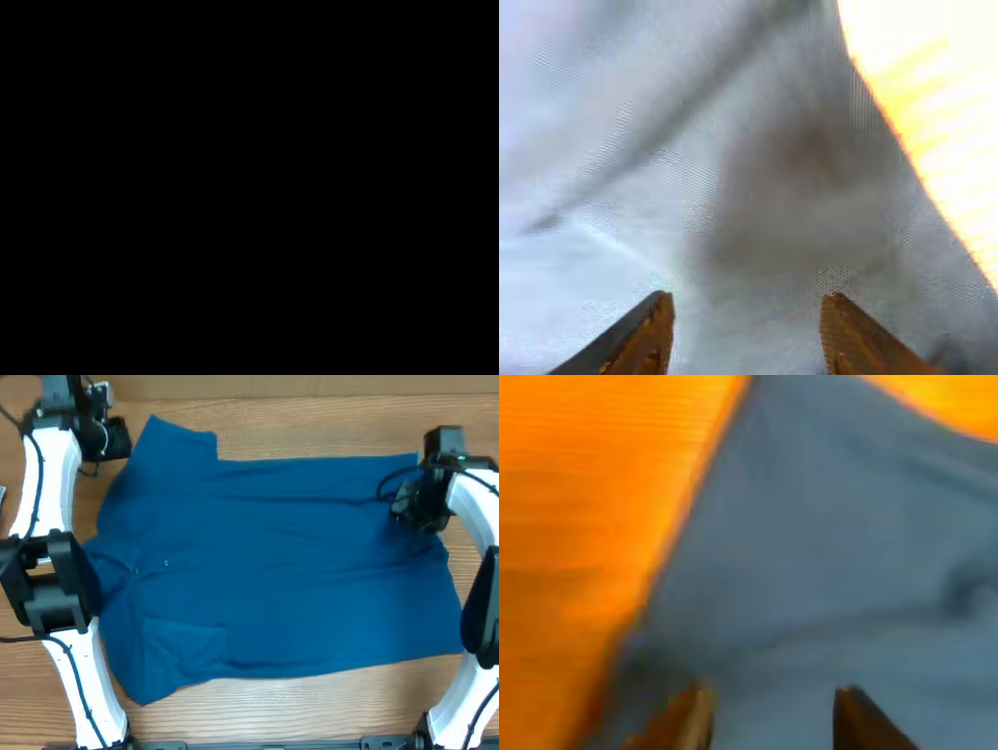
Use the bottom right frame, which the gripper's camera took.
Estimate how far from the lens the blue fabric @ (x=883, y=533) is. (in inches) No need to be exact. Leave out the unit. 9
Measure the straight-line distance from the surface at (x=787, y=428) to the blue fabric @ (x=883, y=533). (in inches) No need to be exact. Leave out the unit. 3
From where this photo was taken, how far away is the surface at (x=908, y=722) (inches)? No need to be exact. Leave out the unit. 9
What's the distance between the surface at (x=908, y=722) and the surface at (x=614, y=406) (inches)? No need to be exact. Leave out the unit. 8
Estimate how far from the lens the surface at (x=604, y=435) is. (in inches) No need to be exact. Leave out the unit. 8
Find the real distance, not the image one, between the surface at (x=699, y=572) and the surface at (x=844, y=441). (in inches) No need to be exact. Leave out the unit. 4
